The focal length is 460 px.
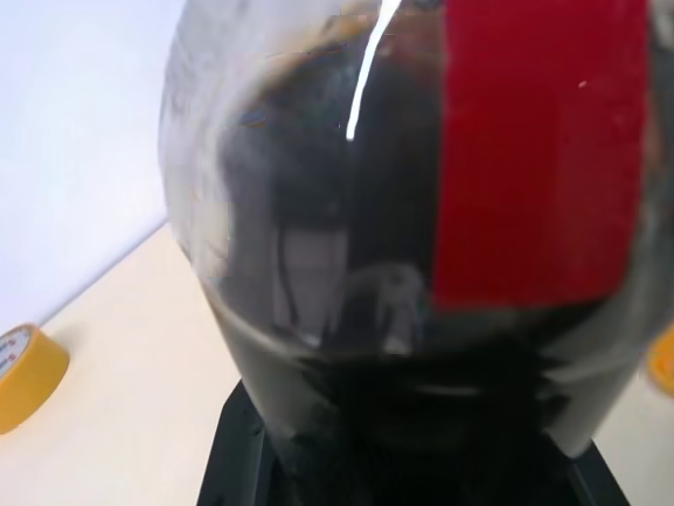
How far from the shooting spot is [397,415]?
0.064 metres

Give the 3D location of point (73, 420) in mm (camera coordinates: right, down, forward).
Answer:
(-235, 149, 406)

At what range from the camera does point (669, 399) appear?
0.212 m

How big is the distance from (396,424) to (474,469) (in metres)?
0.012

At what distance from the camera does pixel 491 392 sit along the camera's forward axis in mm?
79

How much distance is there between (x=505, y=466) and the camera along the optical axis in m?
0.063

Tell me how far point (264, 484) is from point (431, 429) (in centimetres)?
2.4

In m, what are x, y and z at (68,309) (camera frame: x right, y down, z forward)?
(-0.346, 0.072, 0.590)

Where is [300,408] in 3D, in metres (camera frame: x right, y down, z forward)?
(-0.005, 0.022, 0.064)

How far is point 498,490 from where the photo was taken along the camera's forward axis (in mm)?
62

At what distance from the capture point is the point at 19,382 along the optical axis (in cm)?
43.9

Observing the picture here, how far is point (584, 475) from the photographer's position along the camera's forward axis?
0.072m

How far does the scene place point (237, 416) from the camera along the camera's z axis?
2.85 inches

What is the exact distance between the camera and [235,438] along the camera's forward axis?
7.0 centimetres
